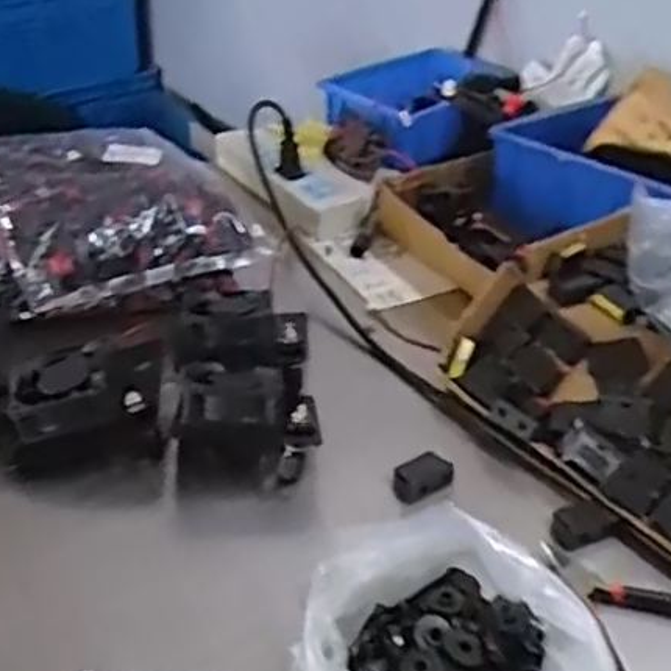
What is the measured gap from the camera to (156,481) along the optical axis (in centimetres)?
55.3

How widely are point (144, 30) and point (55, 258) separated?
107.0cm

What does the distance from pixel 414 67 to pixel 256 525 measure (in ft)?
2.084

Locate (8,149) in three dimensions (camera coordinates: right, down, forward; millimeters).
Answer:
(-261, -149, 715)

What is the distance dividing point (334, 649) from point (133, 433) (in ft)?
0.695

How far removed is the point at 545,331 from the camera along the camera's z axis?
1.942 ft

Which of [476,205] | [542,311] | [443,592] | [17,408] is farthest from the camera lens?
[476,205]

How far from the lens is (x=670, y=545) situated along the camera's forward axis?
49.3 cm

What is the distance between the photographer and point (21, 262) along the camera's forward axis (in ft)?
2.046

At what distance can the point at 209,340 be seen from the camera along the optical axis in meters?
0.598

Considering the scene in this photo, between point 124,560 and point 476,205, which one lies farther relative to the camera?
point 476,205

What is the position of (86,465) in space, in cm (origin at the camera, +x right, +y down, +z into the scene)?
(-15.4, 8.1, 54.8)

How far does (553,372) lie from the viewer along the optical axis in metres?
0.588

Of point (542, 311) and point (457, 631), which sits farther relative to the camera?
point (542, 311)

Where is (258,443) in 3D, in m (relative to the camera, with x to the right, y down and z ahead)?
(-0.048, 0.068, 0.546)

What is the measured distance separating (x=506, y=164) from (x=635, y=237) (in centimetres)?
25.1

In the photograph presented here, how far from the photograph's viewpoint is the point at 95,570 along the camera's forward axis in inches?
21.22

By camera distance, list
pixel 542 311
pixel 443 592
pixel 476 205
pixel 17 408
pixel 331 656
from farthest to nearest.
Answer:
1. pixel 476 205
2. pixel 542 311
3. pixel 17 408
4. pixel 443 592
5. pixel 331 656

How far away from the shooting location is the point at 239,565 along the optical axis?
1.782 ft

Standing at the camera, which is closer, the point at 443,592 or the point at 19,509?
the point at 443,592

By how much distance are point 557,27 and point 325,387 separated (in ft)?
1.780

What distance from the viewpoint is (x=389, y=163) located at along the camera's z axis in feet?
2.818

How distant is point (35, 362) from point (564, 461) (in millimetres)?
343
